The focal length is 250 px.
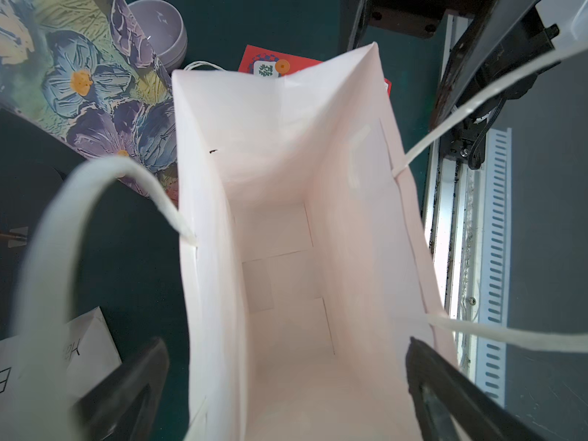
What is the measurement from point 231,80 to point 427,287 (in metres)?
0.15

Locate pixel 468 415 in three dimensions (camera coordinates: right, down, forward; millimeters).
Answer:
(46, 48, 68)

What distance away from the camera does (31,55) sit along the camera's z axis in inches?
5.62

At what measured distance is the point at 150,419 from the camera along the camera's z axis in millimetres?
86

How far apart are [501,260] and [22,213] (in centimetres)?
70.6

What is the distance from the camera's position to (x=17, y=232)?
33.5 centimetres

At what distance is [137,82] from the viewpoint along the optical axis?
209 mm

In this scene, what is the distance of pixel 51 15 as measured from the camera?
0.475 ft

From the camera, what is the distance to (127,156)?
0.768 ft

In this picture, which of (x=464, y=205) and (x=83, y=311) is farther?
(x=464, y=205)

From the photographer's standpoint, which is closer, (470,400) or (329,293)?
(470,400)

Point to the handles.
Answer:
[52,248]

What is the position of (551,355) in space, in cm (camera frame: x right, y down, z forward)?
(35.6, 17.5, 36.0)

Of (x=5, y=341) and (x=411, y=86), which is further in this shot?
(x=411, y=86)

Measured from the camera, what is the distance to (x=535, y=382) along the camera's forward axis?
0.35m

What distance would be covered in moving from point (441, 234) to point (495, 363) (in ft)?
0.57

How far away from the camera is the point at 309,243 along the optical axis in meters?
0.34

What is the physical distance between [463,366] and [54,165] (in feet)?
2.19
